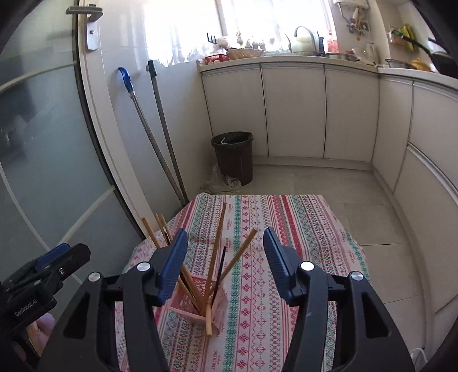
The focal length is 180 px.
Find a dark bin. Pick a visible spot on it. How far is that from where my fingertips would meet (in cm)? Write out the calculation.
Where the fingertips would meet: at (227, 238), depth ≈ 12.9 cm
Dark bin: at (234, 154), depth ≈ 98.5 cm
Ahead = object depth − fingertip depth = 98.5 − 12.9 = 85.6 cm
Right of the fingertips ≈ 4.7 cm
Down from the fingertips ≈ -23.4 cm
Total distance = √(ahead² + right² + down²) = √(85.6² + 4.7² + (-23.4)²) = 88.9 cm
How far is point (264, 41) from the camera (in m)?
1.16
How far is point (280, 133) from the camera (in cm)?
109.9
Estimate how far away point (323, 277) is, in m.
0.06
